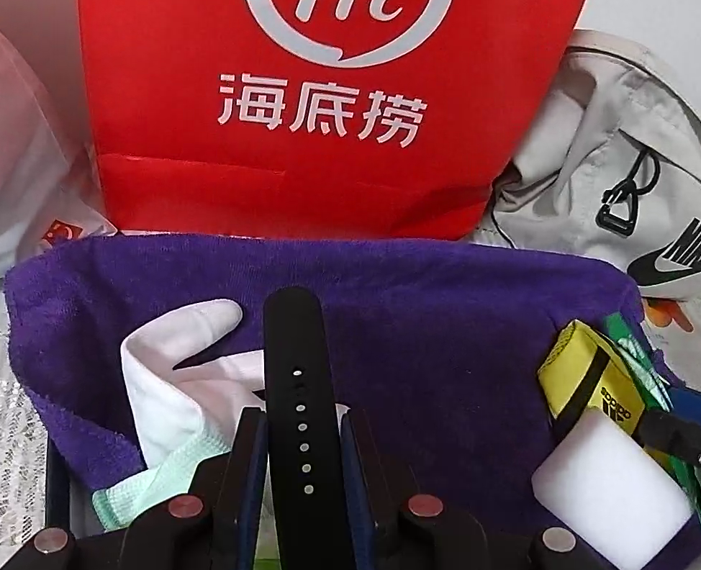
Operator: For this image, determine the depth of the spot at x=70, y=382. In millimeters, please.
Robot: 134 millimeters
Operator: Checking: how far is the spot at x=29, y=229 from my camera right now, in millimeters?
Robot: 182 millimeters
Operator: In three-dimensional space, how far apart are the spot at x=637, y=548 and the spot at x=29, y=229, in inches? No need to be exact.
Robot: 13 inches
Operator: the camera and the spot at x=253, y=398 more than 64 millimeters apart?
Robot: yes
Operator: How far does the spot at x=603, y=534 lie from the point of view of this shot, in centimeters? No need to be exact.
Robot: 16 centimeters
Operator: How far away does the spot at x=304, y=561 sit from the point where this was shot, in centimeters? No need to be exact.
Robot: 9 centimeters
